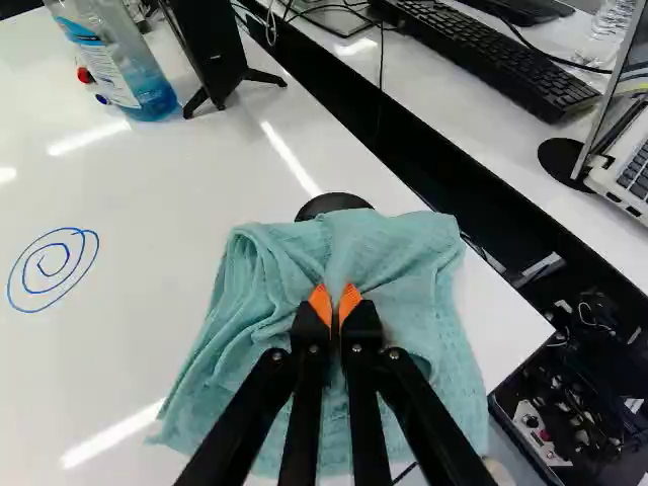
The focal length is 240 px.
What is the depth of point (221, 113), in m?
0.338
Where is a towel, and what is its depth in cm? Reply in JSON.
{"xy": [274, 274], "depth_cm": 20.5}
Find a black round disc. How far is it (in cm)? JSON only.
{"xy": [333, 206], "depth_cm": 25.9}
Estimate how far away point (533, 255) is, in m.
0.267
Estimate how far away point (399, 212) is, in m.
0.256
